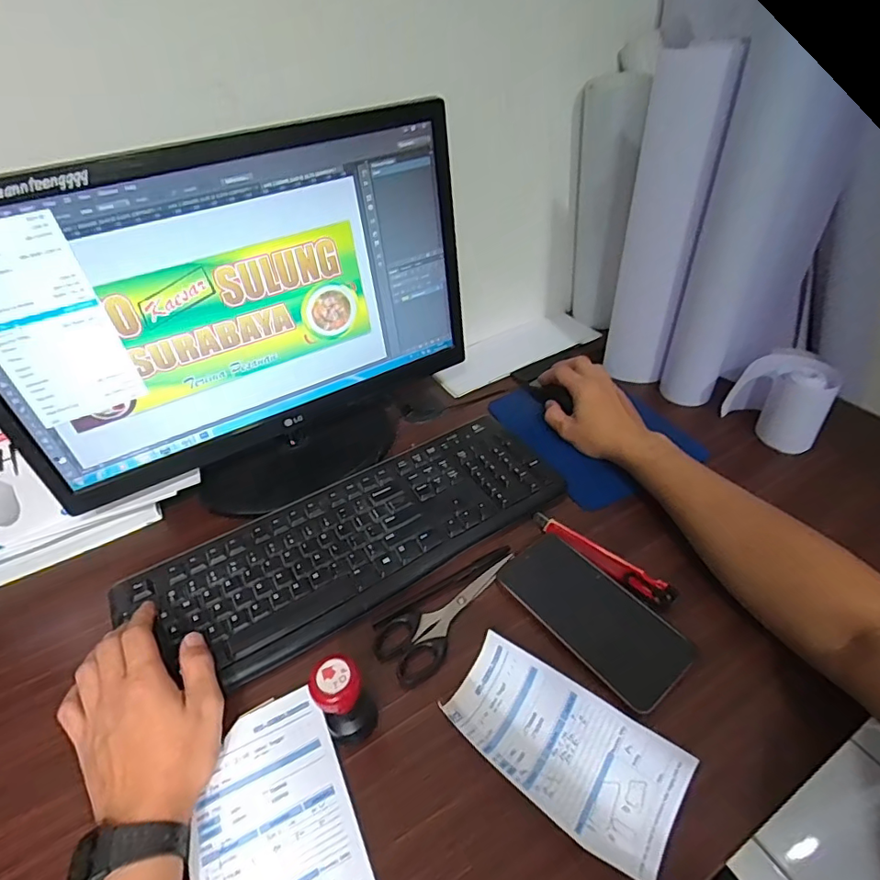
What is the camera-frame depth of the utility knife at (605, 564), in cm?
48.1
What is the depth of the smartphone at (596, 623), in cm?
44.5
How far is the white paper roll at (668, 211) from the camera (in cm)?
58.0
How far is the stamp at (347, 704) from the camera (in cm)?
37.1
